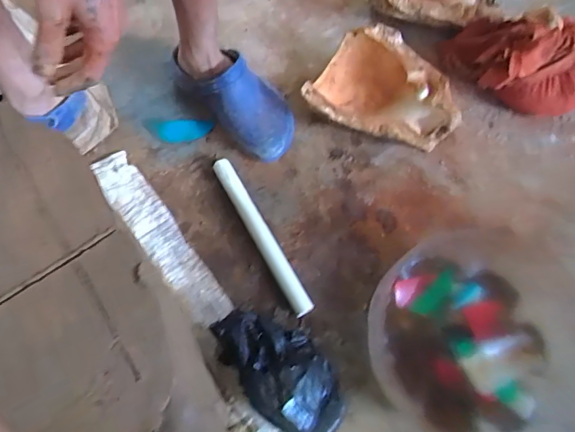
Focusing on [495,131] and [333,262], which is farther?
[495,131]

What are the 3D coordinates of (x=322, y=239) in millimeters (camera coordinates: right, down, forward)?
(51, 34, 650)

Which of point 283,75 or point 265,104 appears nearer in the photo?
point 265,104

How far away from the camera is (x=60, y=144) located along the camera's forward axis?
0.419 m

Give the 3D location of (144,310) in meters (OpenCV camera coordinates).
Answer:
(-0.123, 0.079, 0.362)

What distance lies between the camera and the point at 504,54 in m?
0.690

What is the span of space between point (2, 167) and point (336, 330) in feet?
1.480

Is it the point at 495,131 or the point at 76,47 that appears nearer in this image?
the point at 76,47

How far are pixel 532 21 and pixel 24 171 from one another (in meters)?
0.732

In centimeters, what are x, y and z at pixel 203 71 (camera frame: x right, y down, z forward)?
(-13.2, -22.6, 64.2)

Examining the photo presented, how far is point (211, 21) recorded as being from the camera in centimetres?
61.0

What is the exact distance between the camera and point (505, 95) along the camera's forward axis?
719 mm

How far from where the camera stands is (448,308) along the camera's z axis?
58.3 centimetres

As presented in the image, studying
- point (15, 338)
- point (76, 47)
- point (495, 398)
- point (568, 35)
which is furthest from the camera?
point (568, 35)

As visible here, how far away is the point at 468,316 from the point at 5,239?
544 millimetres

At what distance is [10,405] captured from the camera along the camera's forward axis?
0.325 m

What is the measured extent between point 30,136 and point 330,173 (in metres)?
0.431

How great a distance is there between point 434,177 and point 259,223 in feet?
0.932

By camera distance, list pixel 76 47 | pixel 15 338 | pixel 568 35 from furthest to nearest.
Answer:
pixel 568 35 → pixel 76 47 → pixel 15 338

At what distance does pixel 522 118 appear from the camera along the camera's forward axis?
735mm

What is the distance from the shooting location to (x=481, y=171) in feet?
2.239

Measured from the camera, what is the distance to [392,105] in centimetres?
70.4

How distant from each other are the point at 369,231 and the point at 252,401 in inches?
11.64
